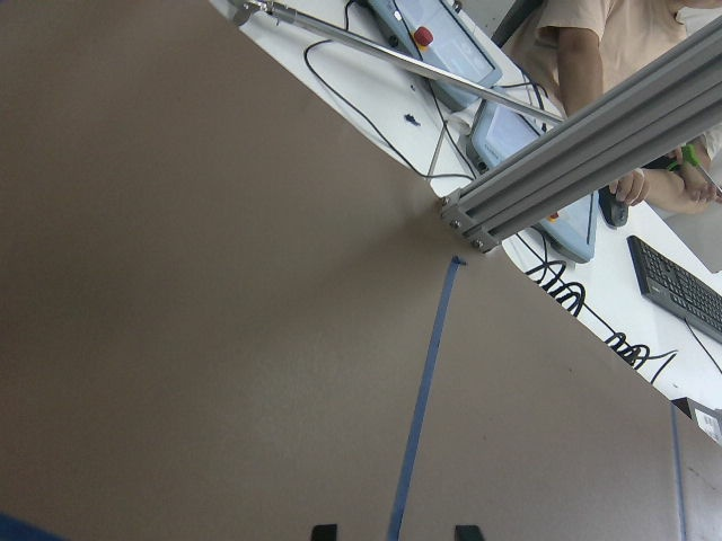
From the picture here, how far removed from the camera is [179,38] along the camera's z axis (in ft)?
1.344

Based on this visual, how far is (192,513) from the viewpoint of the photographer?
0.278 meters

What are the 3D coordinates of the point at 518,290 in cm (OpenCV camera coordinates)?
(16.9, 1.8, 56.5)

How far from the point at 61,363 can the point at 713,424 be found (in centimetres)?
93.4

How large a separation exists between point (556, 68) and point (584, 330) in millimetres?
877

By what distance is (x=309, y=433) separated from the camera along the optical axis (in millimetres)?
341

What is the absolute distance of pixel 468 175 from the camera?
0.808 metres

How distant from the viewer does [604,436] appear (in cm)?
55.5

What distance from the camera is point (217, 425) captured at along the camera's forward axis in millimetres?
306

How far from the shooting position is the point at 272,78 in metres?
0.458

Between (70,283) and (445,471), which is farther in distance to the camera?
(445,471)

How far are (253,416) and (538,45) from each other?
1.249 m

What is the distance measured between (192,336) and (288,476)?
0.340 ft

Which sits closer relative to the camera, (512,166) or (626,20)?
(512,166)

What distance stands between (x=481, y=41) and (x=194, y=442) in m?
0.975

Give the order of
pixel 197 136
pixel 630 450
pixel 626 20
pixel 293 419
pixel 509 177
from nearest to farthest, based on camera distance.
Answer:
1. pixel 293 419
2. pixel 197 136
3. pixel 509 177
4. pixel 630 450
5. pixel 626 20

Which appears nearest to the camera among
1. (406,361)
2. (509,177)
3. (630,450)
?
(406,361)

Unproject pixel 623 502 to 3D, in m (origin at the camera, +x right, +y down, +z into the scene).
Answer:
(0.265, 0.232, 0.529)

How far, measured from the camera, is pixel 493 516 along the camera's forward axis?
413 millimetres

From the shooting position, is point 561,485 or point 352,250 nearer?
point 352,250

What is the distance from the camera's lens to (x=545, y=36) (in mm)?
1263

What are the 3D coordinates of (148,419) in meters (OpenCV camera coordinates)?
(-0.115, 0.079, 0.284)

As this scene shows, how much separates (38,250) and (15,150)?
0.209 ft
